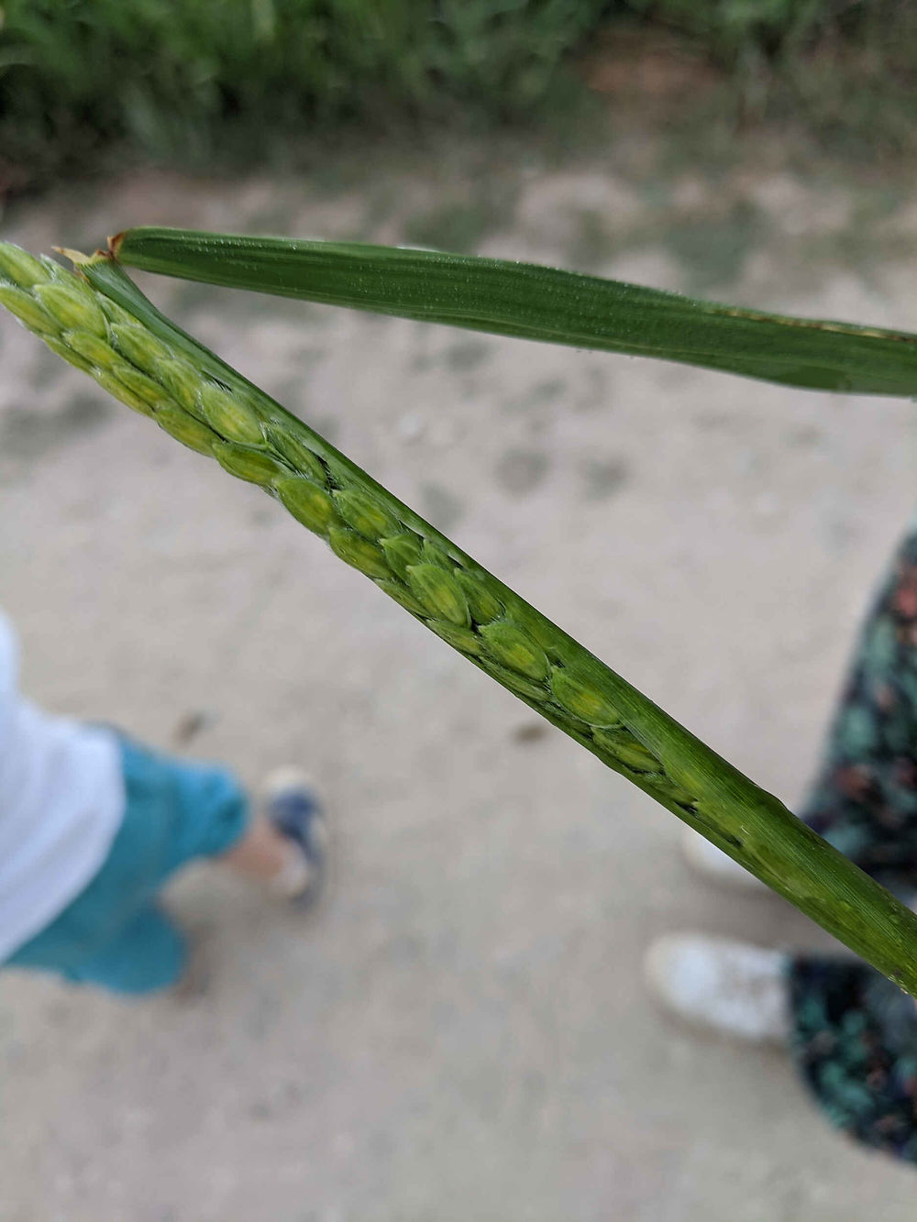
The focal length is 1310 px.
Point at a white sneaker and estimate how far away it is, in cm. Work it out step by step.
Pixel: (722, 985)
Opposite edges: (647, 956), (789, 1012)
Apparent span = √((789 − 647)² + (1012 − 956)²) = 153 px
True span ≈ 17.0 cm
Distance = focal length × true span / apparent span = 1310 × 17.0 / 153 = 145.6 cm
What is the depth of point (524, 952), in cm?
158.3
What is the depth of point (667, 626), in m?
1.802
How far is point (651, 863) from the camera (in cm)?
161.9
